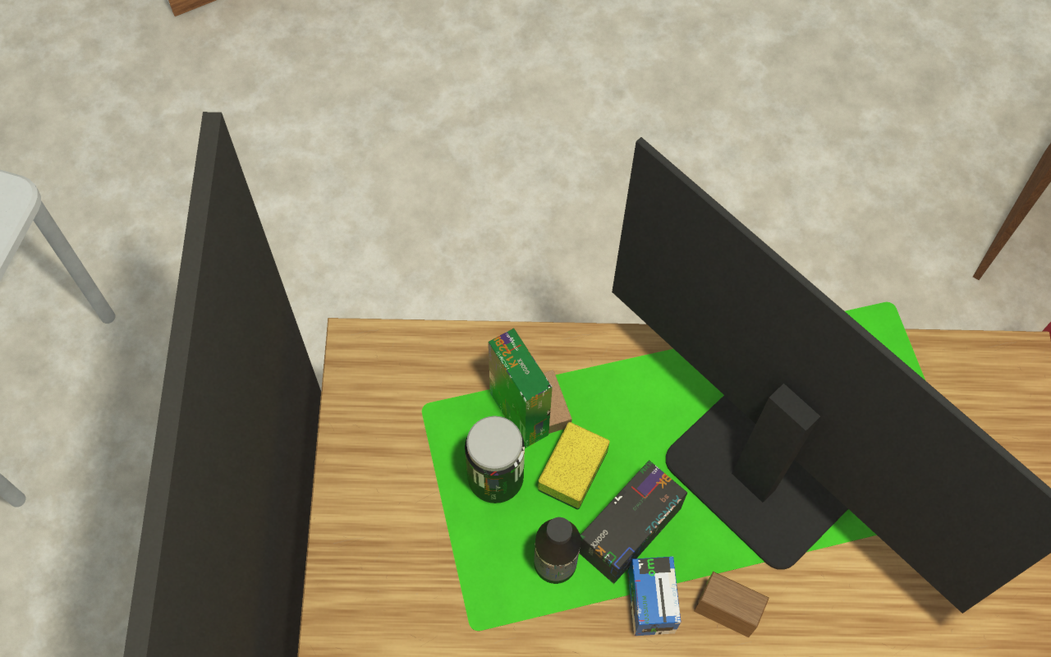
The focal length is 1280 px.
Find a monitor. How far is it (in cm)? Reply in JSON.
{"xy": [814, 406], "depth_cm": 143.5}
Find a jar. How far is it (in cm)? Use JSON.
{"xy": [495, 459], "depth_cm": 155.9}
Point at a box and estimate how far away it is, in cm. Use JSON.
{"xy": [654, 596], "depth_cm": 156.4}
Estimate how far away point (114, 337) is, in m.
2.439
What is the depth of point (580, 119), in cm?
265.7
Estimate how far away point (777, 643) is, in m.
1.610
